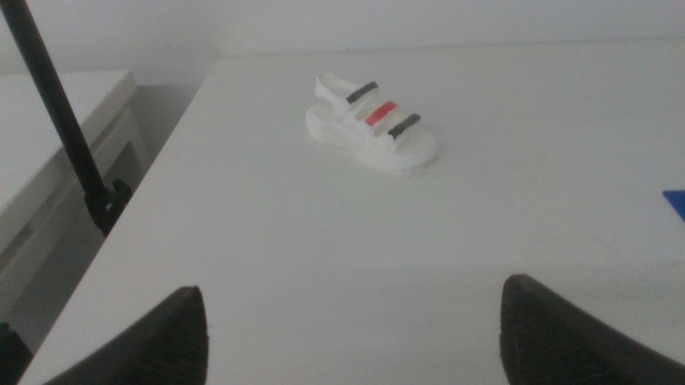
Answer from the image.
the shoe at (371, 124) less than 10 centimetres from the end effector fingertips no
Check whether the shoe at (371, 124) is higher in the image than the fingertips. yes
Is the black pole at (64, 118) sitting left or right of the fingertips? left
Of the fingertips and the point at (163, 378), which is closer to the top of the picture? the fingertips
